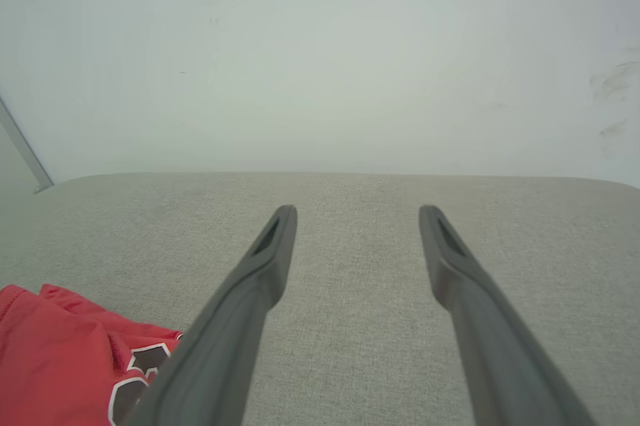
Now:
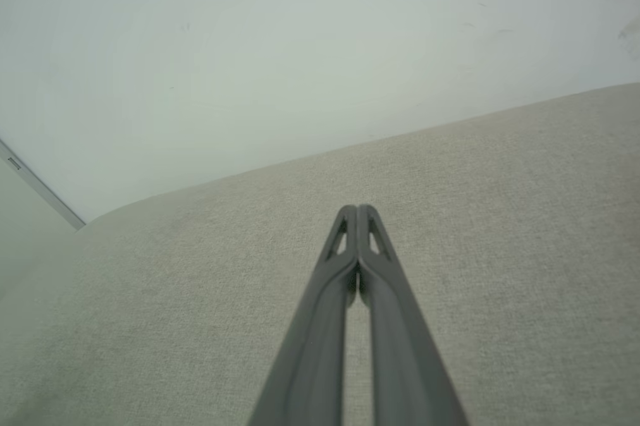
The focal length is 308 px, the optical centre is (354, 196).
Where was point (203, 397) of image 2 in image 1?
hidden
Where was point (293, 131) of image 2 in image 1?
[291, 144]
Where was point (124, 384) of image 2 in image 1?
hidden
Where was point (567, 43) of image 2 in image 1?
[554, 130]
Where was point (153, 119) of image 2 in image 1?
[155, 97]
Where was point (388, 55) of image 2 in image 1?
[397, 99]
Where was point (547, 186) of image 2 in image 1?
[514, 258]
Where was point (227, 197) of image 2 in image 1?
[217, 195]
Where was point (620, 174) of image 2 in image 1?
[575, 262]
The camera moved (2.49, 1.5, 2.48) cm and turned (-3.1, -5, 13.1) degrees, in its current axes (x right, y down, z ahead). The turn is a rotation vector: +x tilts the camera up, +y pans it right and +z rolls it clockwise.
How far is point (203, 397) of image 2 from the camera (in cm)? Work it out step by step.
Match in image 1: hidden, so can't triangulate
Estimated depth ≈ 22.3 cm
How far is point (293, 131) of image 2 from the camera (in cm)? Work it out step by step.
Match in image 1: (291, 144)
Lens distortion: small
Without the rotation = (291, 144) rotated by (3.1, 5, -13.1) degrees = (306, 140)
Parallax in x = 306 - 293 = 13 px
Pixels from centre = 306 - 354 = -48 px
Depth = (focal length * move right - pixels from centre * move ahead) / parallax = (308 * 2.49 - (-48) * 2.48) / 13 = (766.92 - (-119.04)) / 13 = 885.96 / 13 = 68.2 cm
